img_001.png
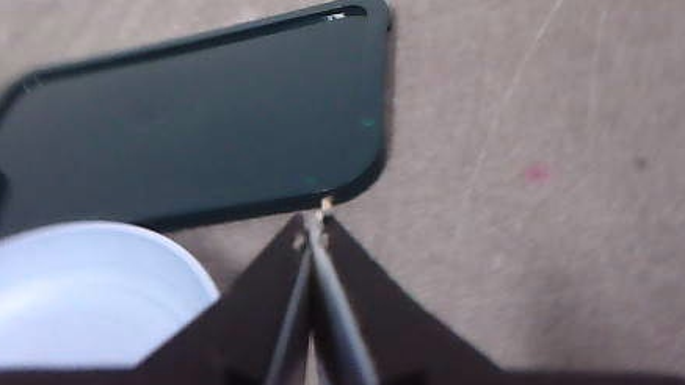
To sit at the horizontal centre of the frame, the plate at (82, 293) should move right.
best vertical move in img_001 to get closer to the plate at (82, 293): down
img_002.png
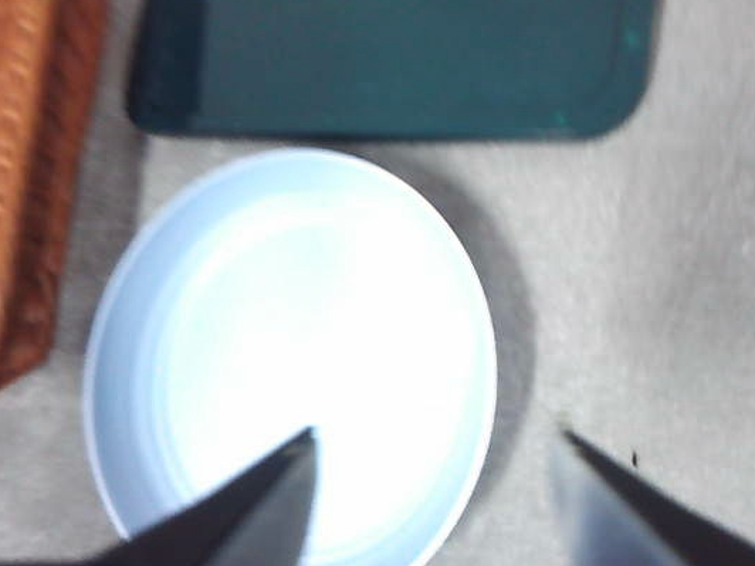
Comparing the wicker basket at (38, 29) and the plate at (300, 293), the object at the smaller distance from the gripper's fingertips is the plate.
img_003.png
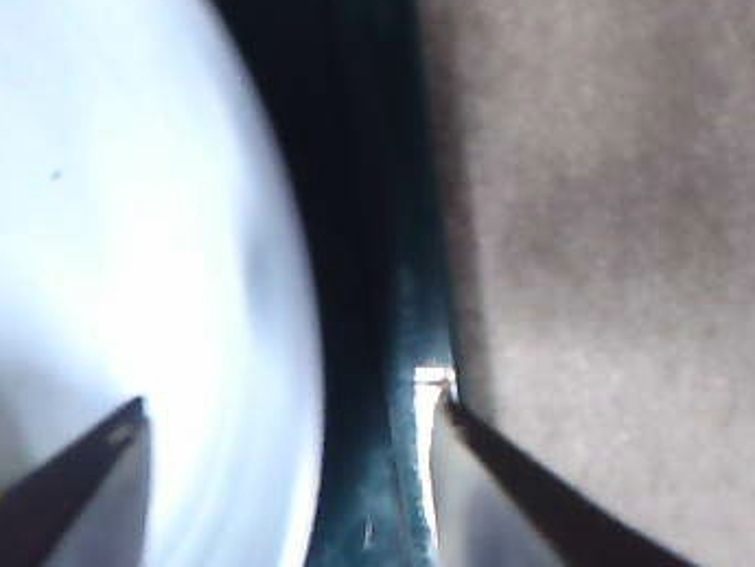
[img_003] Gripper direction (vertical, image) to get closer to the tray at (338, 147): up.
